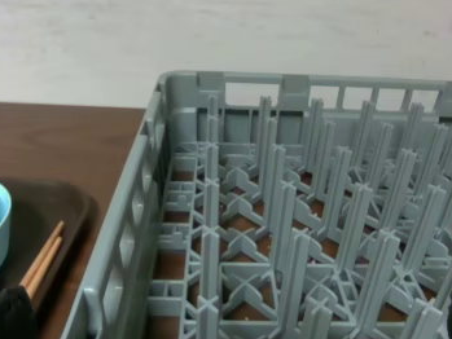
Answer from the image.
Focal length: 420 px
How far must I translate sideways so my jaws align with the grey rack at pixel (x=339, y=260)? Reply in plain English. Relative to the jaws, the side-to-side position of the grey rack at pixel (x=339, y=260) is 83 millimeters to the right.
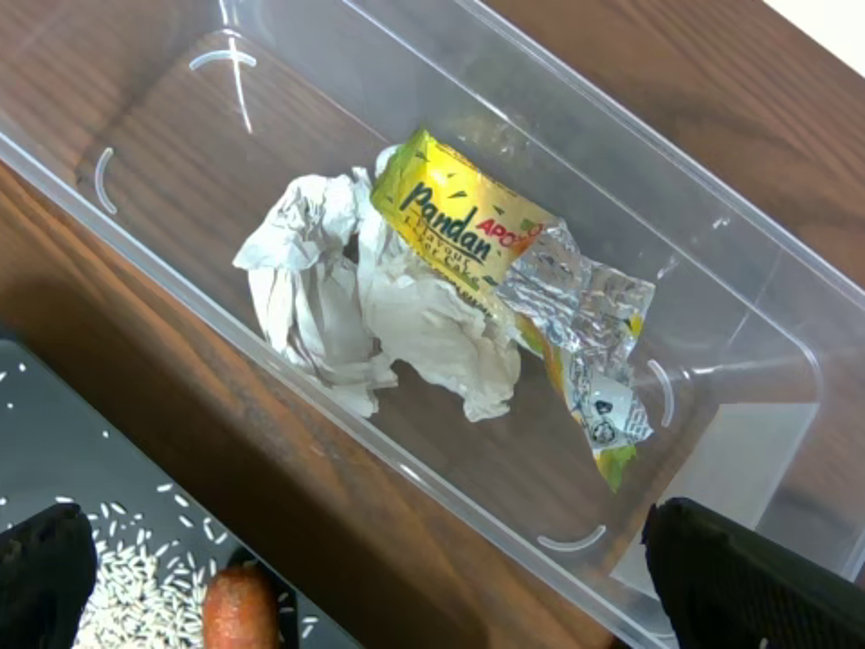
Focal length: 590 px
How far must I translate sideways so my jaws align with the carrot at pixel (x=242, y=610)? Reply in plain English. Relative to the jaws, the side-to-side position of the carrot at pixel (x=242, y=610) is 44 millimeters to the left.
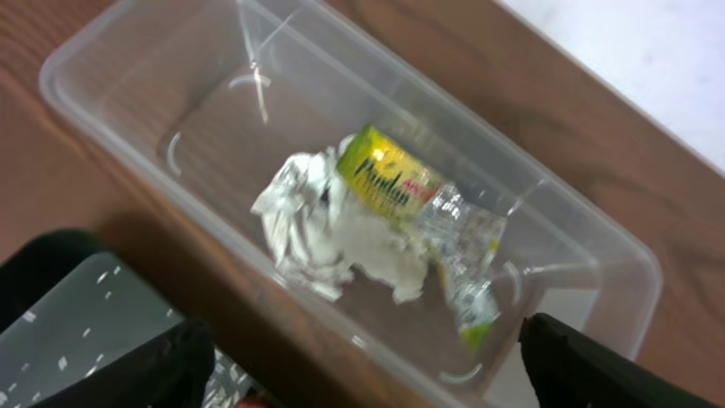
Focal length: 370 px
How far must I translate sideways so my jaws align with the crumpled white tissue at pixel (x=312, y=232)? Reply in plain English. Relative to the jaws, the side-to-side position of the crumpled white tissue at pixel (x=312, y=232) is 35 millimeters to the left.
